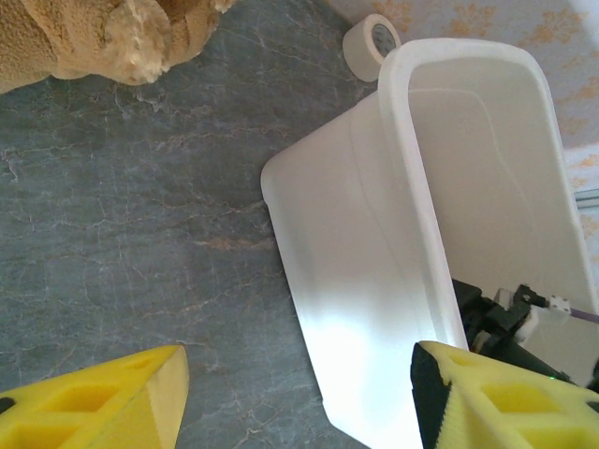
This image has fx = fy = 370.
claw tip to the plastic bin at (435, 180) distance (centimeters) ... 36.6
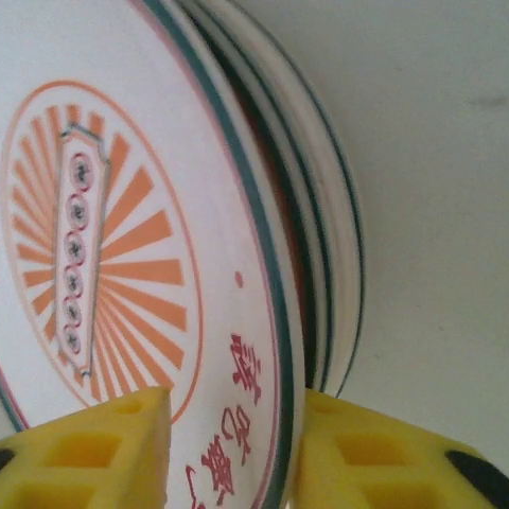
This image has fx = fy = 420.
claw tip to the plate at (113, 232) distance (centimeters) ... 5.5
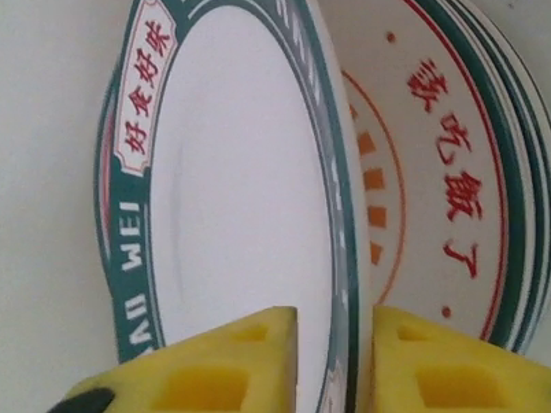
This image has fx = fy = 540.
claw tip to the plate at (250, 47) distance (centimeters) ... 7.7
